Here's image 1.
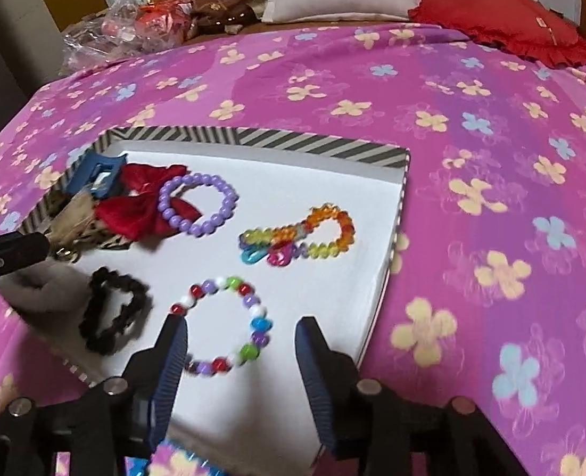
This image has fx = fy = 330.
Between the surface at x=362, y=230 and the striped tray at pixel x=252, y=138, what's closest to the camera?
The surface at x=362, y=230.

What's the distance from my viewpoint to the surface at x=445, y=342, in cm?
17.0 cm.

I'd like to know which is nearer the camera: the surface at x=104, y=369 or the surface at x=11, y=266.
The surface at x=11, y=266.

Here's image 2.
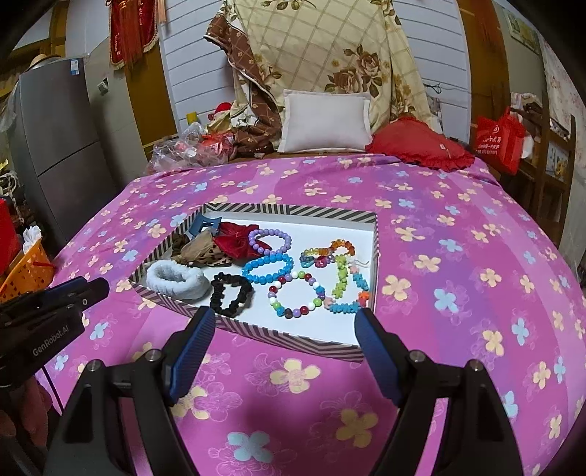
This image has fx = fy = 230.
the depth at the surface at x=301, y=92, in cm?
89.2 cm.

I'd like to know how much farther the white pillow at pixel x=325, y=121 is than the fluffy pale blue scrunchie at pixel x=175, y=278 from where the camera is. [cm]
56.6 cm.

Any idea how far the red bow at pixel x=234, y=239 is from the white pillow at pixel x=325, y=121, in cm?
79.1 cm.

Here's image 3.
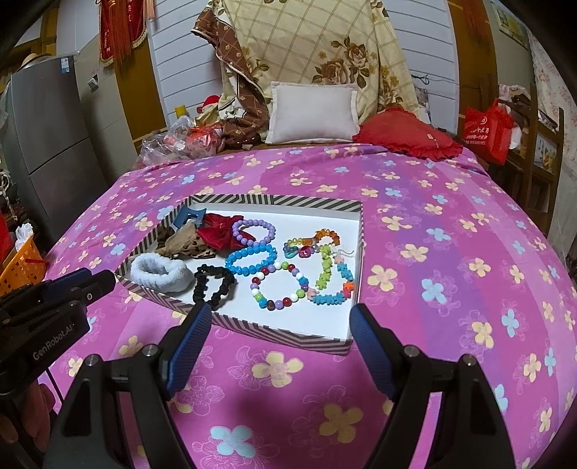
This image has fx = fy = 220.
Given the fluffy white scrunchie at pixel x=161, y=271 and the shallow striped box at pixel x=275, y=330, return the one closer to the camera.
The shallow striped box.

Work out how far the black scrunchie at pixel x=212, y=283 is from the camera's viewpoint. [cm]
27.7 cm.

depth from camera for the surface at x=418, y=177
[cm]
44.0 cm.

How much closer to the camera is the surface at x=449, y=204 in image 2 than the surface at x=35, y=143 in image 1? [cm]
8.0 cm.

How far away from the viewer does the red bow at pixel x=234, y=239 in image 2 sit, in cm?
32.2 cm.

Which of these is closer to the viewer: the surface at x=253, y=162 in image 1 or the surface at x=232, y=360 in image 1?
The surface at x=232, y=360 in image 1.

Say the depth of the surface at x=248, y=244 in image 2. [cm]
32.7 cm.

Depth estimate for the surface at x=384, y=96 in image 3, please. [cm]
75.3 cm.

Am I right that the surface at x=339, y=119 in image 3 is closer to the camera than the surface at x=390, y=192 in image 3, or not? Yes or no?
No.

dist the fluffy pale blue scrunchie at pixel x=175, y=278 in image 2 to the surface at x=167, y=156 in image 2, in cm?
80.7 cm.

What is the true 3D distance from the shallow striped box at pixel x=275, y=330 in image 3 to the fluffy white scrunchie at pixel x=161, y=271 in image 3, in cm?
17.5 cm.

